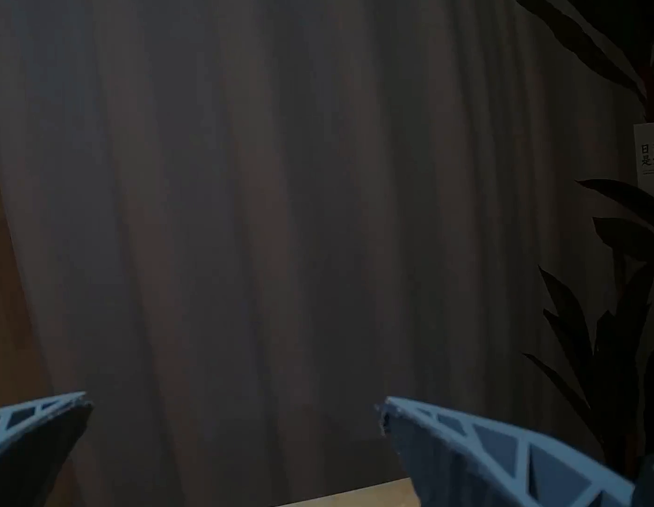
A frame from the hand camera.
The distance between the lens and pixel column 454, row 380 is 108.1 cm.
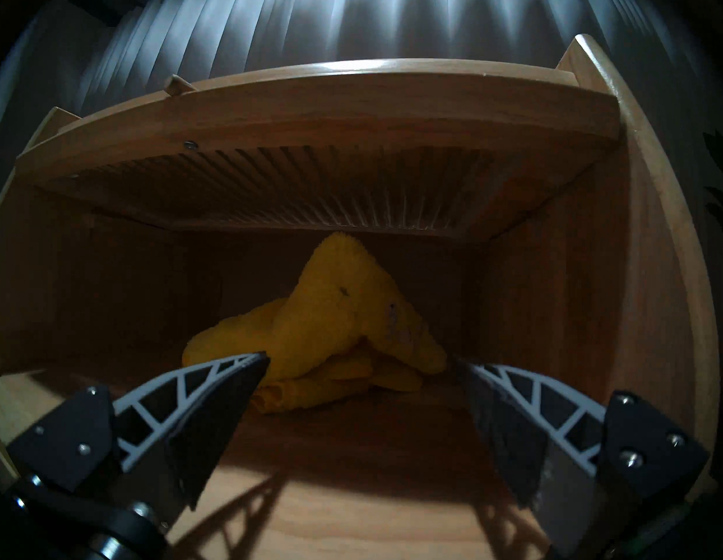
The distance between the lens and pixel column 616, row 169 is 9.9 cm.
